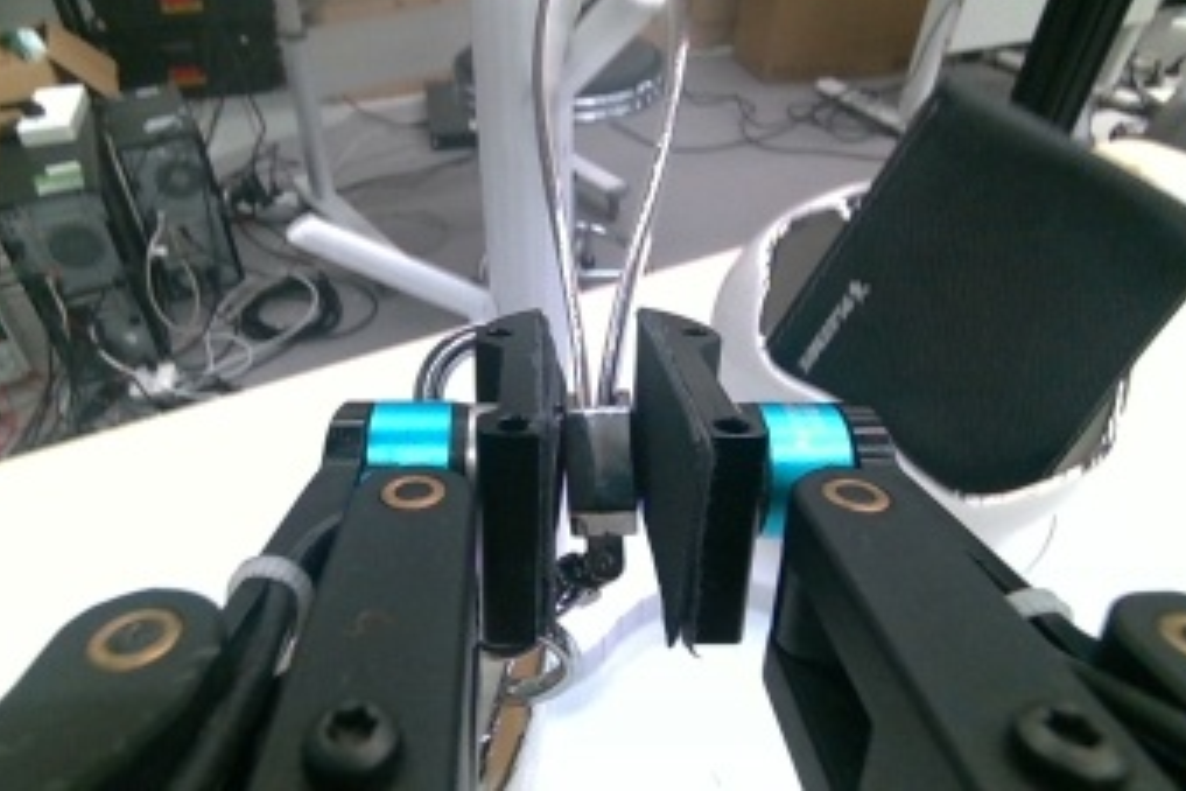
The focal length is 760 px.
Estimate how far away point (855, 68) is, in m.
2.542
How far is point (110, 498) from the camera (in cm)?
32.5
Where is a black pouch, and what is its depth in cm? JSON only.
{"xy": [1009, 281], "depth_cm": 23.7}
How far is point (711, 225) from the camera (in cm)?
180.3
